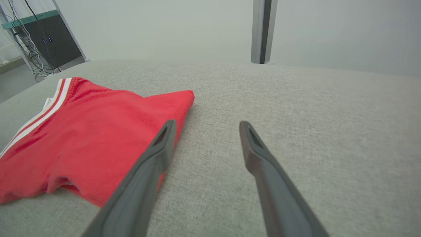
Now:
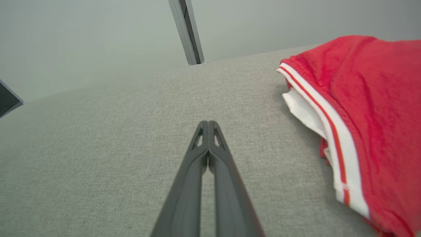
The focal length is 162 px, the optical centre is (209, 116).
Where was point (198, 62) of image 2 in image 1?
[262, 61]
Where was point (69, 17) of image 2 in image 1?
out of view
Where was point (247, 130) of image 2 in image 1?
[368, 173]
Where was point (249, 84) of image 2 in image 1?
[357, 111]
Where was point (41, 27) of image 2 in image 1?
out of view
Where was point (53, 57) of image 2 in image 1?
[124, 25]
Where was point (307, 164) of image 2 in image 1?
out of view
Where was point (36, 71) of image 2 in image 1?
[105, 34]
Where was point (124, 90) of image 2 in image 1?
[195, 76]
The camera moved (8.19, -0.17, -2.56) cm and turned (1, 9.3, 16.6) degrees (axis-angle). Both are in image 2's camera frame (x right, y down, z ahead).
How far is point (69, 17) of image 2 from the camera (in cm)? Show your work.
Match in image 1: out of view, so can't triangulate
Depth by eye ≈ 57.6 cm
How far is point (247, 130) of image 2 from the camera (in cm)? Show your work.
Match in image 1: (368, 173)
Lens distortion: too large to triangulate
Depth by eye ≈ 18.1 cm
